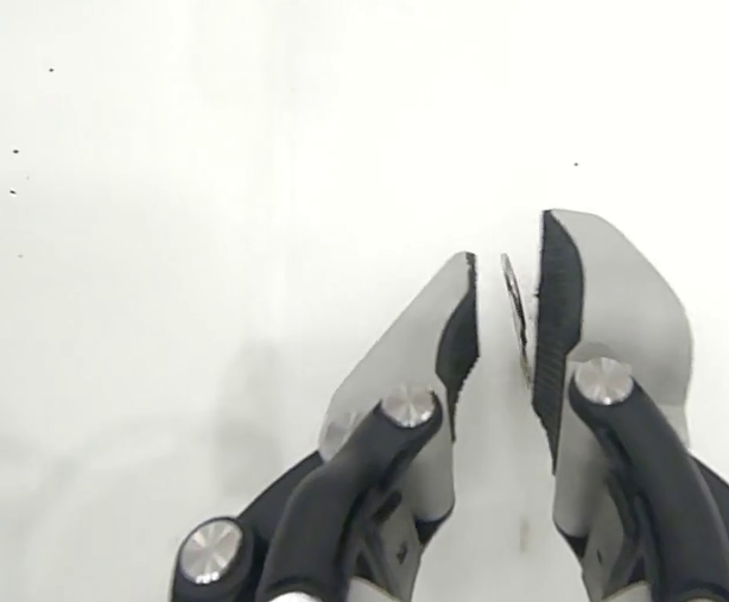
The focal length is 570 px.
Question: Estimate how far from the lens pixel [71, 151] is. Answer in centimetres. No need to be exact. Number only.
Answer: 23

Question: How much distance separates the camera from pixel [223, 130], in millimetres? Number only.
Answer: 214

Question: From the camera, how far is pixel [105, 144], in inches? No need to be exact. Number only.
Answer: 9

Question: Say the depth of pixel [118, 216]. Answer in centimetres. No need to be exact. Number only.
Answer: 22

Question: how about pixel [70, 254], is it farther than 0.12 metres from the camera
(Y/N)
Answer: Y

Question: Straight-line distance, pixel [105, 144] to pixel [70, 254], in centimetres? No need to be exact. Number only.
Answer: 4

